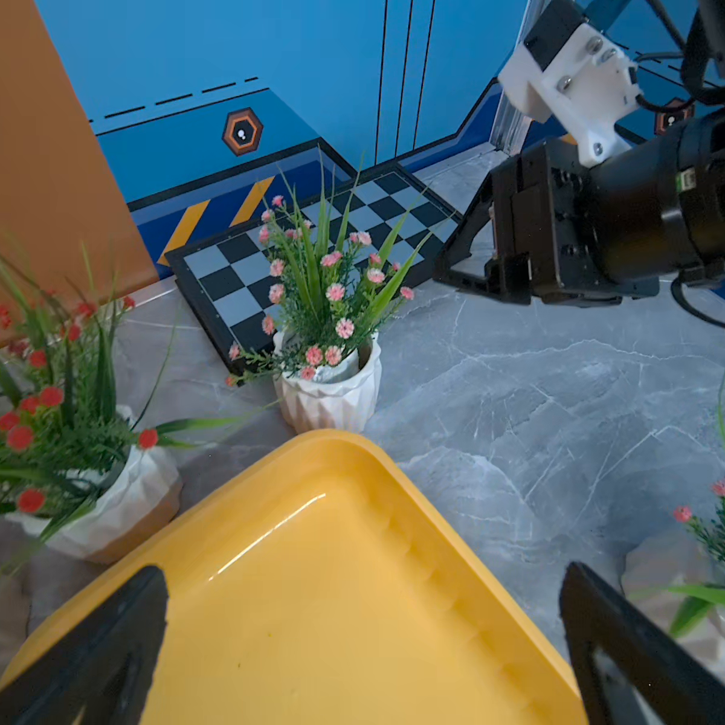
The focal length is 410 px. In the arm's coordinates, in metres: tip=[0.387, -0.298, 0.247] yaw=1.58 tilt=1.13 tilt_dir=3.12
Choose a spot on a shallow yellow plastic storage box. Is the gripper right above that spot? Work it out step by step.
Shallow yellow plastic storage box: pixel (339, 612)
Spot straight below the gripper: (342, 654)
Gap right in the image ≈ -0.004 m
Gap up in the image ≈ 0.022 m
Image right, in the arm's axes = (cos(yaw), sin(yaw)) = (cos(1.58), sin(1.58)) = (-0.009, 1.000)
Image up, in the arm's axes = (-sin(yaw), cos(yaw)) = (-1.000, -0.009)
Move = gap right · image right + gap up · image up = -0.004 · (-0.009, 1.000) + 0.022 · (-1.000, -0.009) = (-0.022, -0.004) m
Goal = tip + move = (0.387, -0.298) + (-0.022, -0.004) = (0.365, -0.302) m
Length of the move = √((-0.022)² + (-0.004)²) = 0.022 m
Lined up (within 0.02 m)? 0.022 ≥ 0.02, so no
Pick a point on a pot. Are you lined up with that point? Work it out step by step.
Pot: pixel (331, 401)
Spot straight below the gripper: (342, 654)
Gap right in the image ≈ -0.016 m
Gap up in the image ≈ 0.146 m
Image right, in the arm's axes = (cos(yaw), sin(yaw)) = (cos(1.58), sin(1.58)) = (-0.009, 1.000)
Image up, in the arm's axes = (-sin(yaw), cos(yaw)) = (-1.000, -0.009)
Move = gap right · image right + gap up · image up = -0.016 · (-0.009, 1.000) + 0.146 · (-1.000, -0.009) = (-0.146, -0.017) m
Goal = tip + move = (0.387, -0.298) + (-0.146, -0.017) = (0.241, -0.315) m
Length of the move = √((-0.146)² + (-0.017)²) = 0.147 m
Lined up (within 0.02 m)? 0.147 ≥ 0.02, so no
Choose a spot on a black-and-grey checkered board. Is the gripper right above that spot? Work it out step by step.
Black-and-grey checkered board: pixel (219, 267)
Spot straight below the gripper: (342, 654)
Gap right in the image ≈ -0.140 m
Gap up in the image ≈ 0.305 m
Image right, in the arm's axes = (cos(yaw), sin(yaw)) = (cos(1.58), sin(1.58)) = (-0.009, 1.000)
Image up, in the arm's axes = (-sin(yaw), cos(yaw)) = (-1.000, -0.009)
Move = gap right · image right + gap up · image up = -0.140 · (-0.009, 1.000) + 0.305 · (-1.000, -0.009) = (-0.304, -0.143) m
Goal = tip + move = (0.387, -0.298) + (-0.304, -0.143) = (0.083, -0.441) m
Length of the move = √((-0.304)² + (-0.143)²) = 0.336 m
Lined up (within 0.02 m)? 0.336 ≥ 0.02, so no
